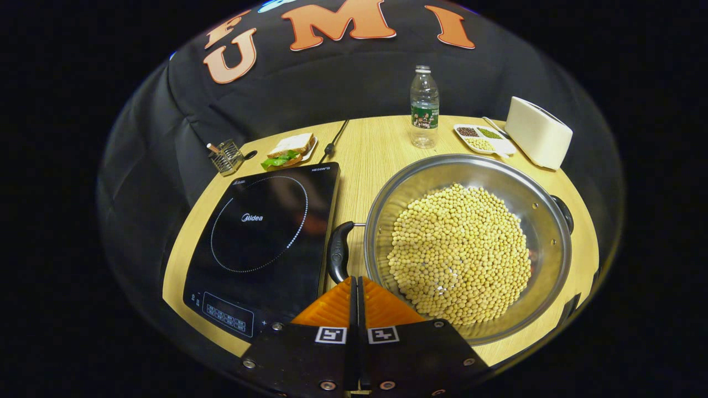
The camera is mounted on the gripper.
Q1. Is the distance from the camera to pixel (379,92) greater than the distance to pixel (447,267)?
A1. yep

Q2. Report the depth difference of pixel (234,139) with respect to pixel (245,103).
A2. about 0.199 m

Q3. Estimate the distance from the camera to pixel (428,121).
A3. about 0.302 m

